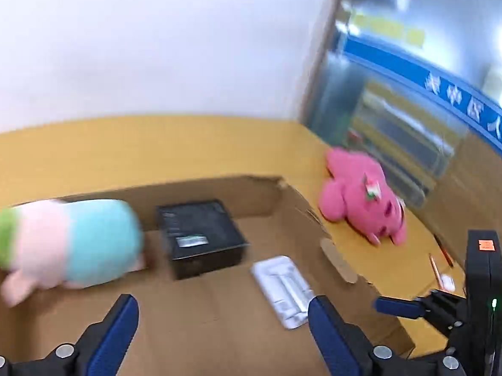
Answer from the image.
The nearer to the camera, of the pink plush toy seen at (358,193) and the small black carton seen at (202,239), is the small black carton.
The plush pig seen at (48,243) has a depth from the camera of twenty-two centimetres.
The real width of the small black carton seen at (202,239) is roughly ten centimetres.
